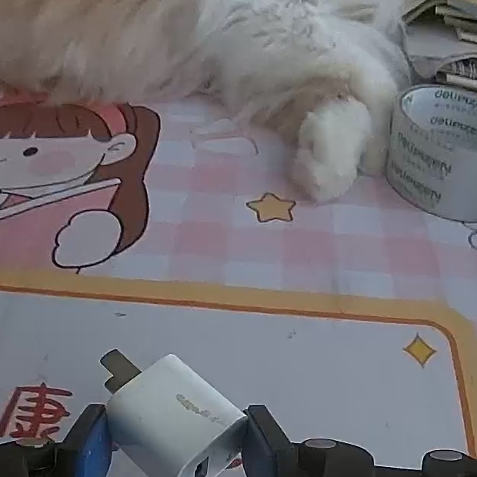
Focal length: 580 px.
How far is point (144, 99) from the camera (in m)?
0.381
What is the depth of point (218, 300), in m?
0.251
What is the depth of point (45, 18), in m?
0.349
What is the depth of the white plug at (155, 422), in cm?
13.7
